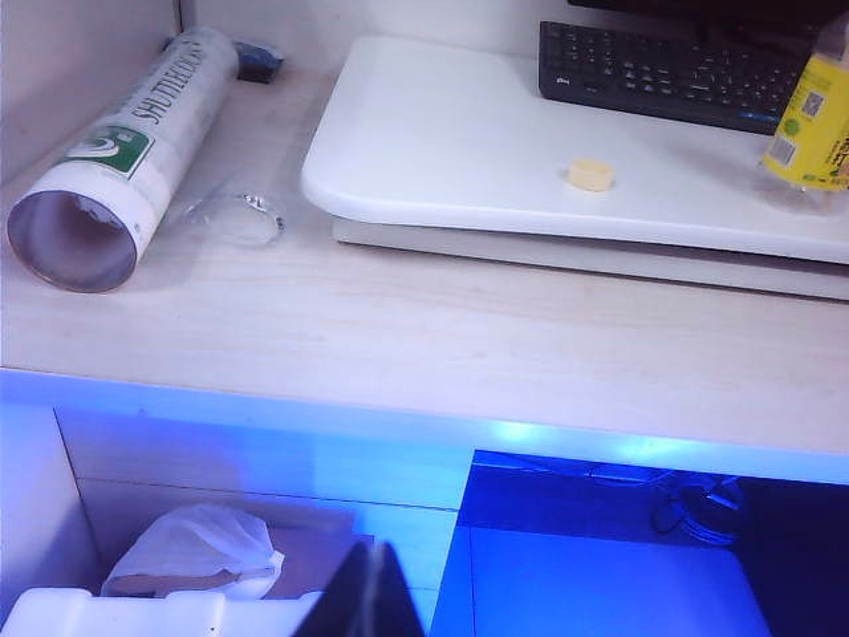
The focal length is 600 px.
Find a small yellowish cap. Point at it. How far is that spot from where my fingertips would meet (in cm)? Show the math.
Where the fingertips would meet: pixel (376, 561), depth ≈ 9.5 cm
Small yellowish cap: pixel (592, 174), depth ≈ 46.4 cm
Ahead = object depth - fingertip depth = 46.4 - 9.5 = 36.9 cm
Right of the fingertips ≈ 13.0 cm
Down from the fingertips ≈ -15.0 cm
Straight-line distance = sqrt(ahead^2 + right^2 + down^2) = sqrt(36.9^2 + 13.0^2 + (-15.0)^2) = 41.9 cm
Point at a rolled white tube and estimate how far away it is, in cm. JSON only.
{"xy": [121, 159], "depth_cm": 37.7}
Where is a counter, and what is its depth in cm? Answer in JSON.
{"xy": [438, 351], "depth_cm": 37.4}
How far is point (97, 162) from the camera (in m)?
0.366
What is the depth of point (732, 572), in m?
1.152
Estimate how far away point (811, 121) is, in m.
0.452
